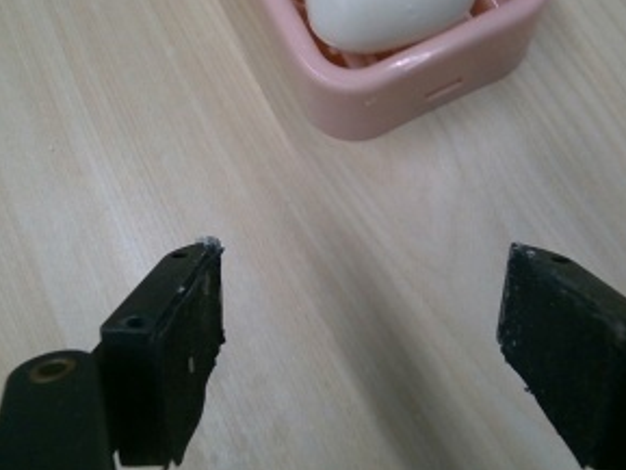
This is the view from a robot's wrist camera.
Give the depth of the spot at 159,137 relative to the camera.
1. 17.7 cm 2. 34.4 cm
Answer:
1.
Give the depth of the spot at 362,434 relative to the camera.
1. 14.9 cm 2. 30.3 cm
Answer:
1.
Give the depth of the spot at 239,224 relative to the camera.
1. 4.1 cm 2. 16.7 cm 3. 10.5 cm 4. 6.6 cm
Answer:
2.
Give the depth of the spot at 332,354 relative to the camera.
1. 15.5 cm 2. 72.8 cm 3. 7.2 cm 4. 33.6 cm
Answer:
1.
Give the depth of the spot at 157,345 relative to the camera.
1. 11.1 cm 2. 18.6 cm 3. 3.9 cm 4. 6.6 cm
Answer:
4.
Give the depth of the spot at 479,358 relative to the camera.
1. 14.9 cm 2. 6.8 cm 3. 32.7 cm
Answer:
1.
